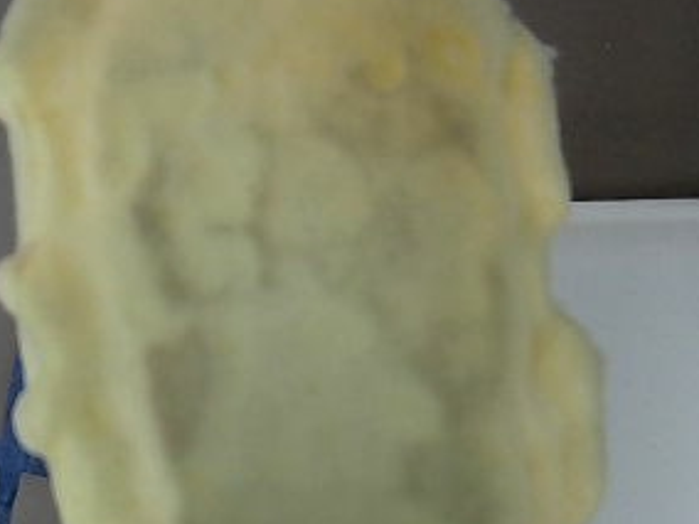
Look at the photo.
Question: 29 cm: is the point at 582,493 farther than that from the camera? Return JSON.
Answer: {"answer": false}

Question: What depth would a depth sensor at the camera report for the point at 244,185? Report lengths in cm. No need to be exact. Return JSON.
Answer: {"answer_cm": 12}

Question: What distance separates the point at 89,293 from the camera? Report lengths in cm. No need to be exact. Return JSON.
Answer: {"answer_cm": 12}

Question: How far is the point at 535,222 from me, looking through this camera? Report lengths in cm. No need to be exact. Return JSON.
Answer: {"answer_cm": 13}

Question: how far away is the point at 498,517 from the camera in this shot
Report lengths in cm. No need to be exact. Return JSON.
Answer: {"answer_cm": 13}

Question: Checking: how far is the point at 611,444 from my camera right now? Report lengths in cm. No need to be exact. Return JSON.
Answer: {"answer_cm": 42}

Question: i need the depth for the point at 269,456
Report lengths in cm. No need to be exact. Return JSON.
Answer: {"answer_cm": 12}

